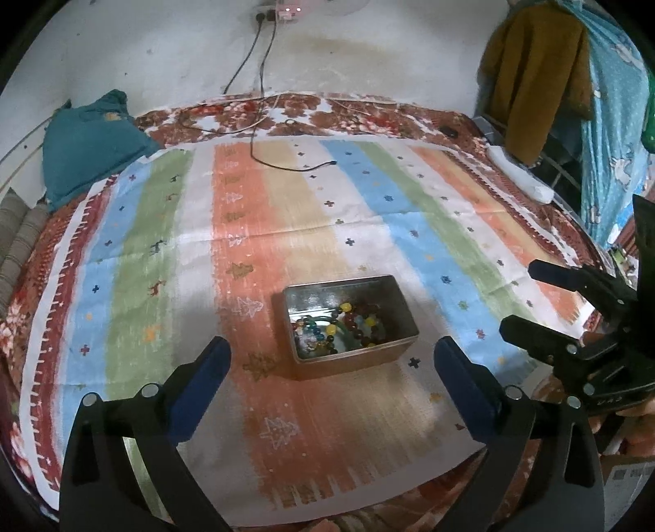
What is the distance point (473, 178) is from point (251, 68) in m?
0.946

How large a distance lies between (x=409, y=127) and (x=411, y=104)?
261mm

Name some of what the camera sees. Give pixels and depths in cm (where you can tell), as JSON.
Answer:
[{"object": "open metal tin", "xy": [392, 295], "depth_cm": 30.9}, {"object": "teal pillow", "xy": [90, 138]}, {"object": "black cable", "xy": [286, 169]}, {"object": "striped cloth", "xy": [286, 228], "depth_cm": 43.0}]

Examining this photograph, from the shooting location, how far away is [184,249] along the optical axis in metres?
0.358

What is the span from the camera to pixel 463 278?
42.1 cm

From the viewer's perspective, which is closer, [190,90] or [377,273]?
[377,273]

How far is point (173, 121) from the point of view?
66.1cm

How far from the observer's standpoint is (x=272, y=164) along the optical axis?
22.28 inches

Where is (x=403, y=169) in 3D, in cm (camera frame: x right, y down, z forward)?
(20.8, -29.3, 67.1)

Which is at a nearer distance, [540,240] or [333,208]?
[333,208]

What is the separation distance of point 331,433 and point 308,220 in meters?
0.349

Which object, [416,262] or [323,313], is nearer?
[323,313]

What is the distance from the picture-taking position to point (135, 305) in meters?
0.281

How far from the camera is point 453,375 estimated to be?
0.087 meters

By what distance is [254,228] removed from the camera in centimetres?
41.6

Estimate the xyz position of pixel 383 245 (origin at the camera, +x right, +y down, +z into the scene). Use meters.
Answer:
(0.091, -0.044, 0.439)

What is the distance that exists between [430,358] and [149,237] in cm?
49.5

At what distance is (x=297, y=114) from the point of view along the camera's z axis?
0.791 m
